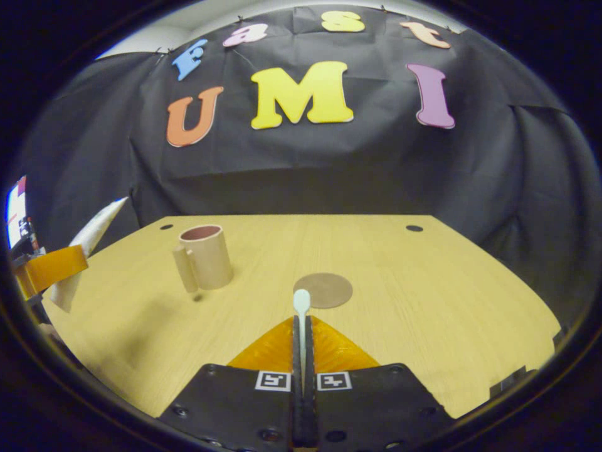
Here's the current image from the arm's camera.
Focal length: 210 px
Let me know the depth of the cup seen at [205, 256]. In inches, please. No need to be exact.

From the lens, the cup seen at [205, 256] is about 12 in away.

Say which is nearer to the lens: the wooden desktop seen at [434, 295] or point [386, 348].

From the camera's viewpoint, the closer of the wooden desktop seen at [434, 295] and point [386, 348] is point [386, 348].

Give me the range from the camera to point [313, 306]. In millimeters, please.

From the viewpoint of this photo, point [313, 306] is 278 mm away.

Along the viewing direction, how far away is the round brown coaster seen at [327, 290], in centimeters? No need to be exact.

The round brown coaster seen at [327, 290] lies at roughly 32 cm from the camera.

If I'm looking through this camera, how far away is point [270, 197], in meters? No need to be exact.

The z-distance from the camera to point [270, 197] is 0.76 m.

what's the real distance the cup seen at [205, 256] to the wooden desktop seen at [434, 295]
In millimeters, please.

A straight line from the cup seen at [205, 256] to the wooden desktop seen at [434, 295] would be 388 mm long.

